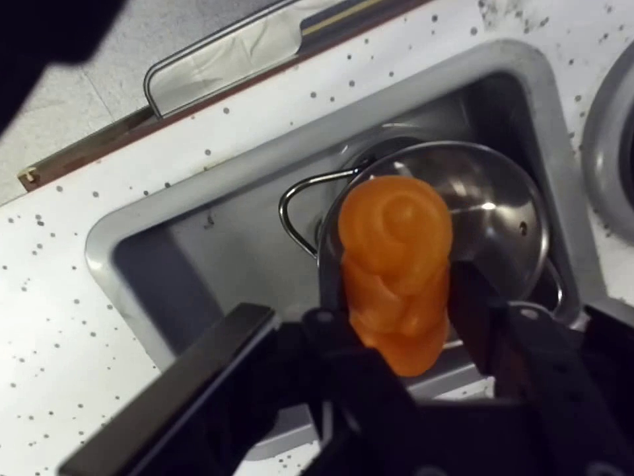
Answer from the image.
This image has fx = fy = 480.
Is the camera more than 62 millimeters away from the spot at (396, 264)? yes
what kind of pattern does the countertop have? The countertop is white with scattered dark speckles.
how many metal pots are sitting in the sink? There is one metal pot in the sink.
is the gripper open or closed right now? The gripper is closed around an orange object.
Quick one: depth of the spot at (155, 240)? 306 millimeters
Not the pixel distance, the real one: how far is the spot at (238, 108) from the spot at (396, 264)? 131 millimeters
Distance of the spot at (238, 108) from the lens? 235 millimeters
